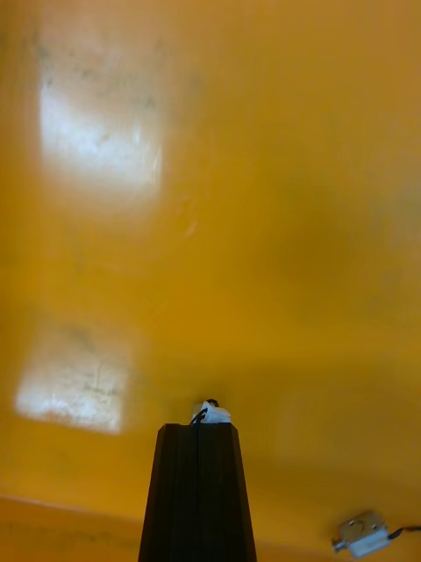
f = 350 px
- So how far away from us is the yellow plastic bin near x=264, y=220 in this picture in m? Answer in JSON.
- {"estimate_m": 0.139}
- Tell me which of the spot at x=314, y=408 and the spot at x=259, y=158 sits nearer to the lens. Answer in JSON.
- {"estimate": "spot at x=259, y=158"}
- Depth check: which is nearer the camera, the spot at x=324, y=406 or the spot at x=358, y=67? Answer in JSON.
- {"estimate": "spot at x=358, y=67"}
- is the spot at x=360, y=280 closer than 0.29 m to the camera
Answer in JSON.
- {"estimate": true}
